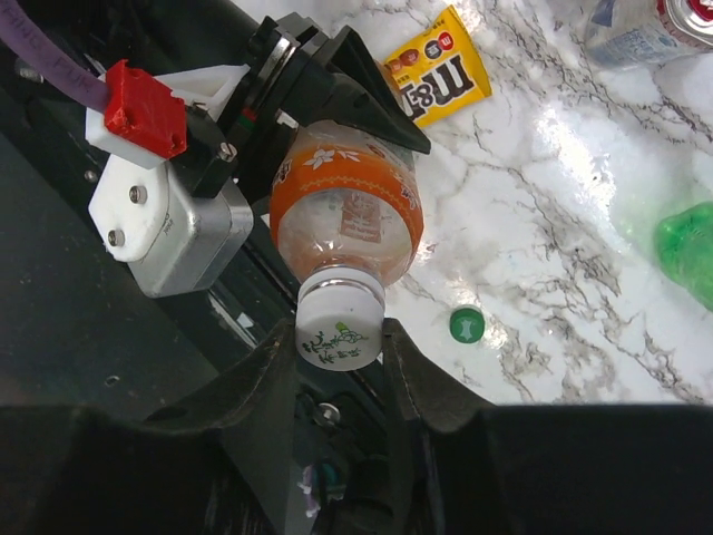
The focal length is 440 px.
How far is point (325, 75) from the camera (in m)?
0.157
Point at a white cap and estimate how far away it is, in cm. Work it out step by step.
Pixel: (340, 303)
Endpoints: (340, 268), (340, 370)
Size in the image = 370 - 268 = 102 px
True size ≈ 3.3 cm
Distance from the camera = focal length * true size / size in the image = 440 * 3.3 / 102 = 14.2 cm
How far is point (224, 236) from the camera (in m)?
0.135
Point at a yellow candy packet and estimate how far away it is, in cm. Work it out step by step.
Pixel: (437, 69)
Endpoints: (419, 36), (456, 111)
Size in the image = sqrt((456 - 419)^2 + (111 - 36)^2) = 84 px
True size ≈ 5.8 cm
Distance from the camera = focal length * true size / size in the image = 440 * 5.8 / 84 = 30.4 cm
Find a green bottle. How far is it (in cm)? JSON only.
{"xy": [684, 234], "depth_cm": 29.0}
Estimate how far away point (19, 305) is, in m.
0.510
